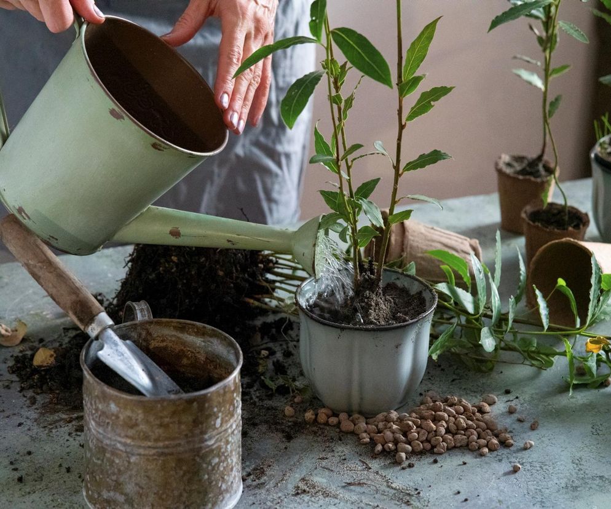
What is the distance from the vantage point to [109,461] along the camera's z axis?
0.67 meters

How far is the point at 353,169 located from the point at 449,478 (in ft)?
4.89

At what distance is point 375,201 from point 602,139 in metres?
0.95

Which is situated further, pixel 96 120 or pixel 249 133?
pixel 249 133

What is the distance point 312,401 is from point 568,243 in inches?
18.1

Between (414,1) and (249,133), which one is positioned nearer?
(249,133)

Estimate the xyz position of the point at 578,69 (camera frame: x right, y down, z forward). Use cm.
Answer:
(88, -59, 238)

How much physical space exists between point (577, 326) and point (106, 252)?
2.52ft

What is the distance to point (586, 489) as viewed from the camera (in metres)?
0.76

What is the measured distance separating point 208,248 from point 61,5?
387 mm

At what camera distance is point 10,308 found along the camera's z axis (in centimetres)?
110

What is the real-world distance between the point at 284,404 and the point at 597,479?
1.18 ft

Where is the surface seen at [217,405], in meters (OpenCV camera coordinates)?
(-0.08, 0.14, 0.67)

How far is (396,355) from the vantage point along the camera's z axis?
32.7 inches

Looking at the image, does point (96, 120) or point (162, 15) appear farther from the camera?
point (162, 15)

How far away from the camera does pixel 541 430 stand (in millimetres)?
860

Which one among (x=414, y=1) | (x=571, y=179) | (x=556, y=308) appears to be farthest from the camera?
(x=571, y=179)

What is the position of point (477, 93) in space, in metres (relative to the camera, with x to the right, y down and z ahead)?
(0.53, -0.49, 2.26)

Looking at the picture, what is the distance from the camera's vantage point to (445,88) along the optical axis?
2.46 feet

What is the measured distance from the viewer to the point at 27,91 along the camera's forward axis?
1276mm

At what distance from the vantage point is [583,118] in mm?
2453

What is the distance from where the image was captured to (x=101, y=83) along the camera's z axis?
28.0 inches

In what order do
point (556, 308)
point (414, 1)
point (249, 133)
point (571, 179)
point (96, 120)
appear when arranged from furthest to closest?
point (571, 179) → point (414, 1) → point (249, 133) → point (556, 308) → point (96, 120)
